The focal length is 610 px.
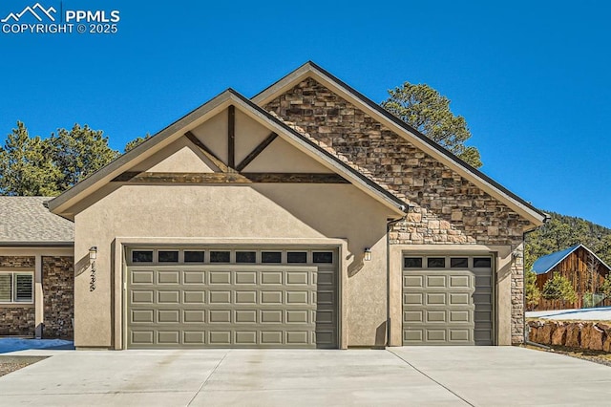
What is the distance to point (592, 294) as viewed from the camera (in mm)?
42469

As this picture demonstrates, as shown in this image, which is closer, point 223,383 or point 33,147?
point 223,383

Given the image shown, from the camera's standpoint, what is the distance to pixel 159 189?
543 inches

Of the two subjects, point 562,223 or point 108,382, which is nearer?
point 108,382

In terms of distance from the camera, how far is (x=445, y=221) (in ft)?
49.7

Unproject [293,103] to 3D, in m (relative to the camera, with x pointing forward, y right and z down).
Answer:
(15.91, -0.31, -2.61)

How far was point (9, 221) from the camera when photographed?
1806cm

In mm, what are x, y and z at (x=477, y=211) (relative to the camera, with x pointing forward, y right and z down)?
(15172, 4295, 202)

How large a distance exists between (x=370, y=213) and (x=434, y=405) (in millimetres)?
6367

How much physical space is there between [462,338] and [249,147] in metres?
6.96

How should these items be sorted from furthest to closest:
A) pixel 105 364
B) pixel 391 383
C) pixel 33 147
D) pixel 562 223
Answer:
pixel 562 223, pixel 33 147, pixel 105 364, pixel 391 383

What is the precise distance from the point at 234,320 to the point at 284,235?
7.36 ft

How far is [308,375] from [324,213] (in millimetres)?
4537

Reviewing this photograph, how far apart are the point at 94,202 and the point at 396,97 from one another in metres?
23.0

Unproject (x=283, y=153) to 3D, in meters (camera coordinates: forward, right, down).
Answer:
(13.95, -0.51, -1.15)

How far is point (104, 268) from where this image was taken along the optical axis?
44.8 ft

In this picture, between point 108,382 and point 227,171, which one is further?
point 227,171

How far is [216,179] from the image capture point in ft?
45.3

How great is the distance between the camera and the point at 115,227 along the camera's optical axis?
1371 cm

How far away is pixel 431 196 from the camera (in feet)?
50.2

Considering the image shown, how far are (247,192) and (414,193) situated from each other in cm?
434

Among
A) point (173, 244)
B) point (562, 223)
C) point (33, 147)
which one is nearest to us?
point (173, 244)

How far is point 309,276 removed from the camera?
46.0ft
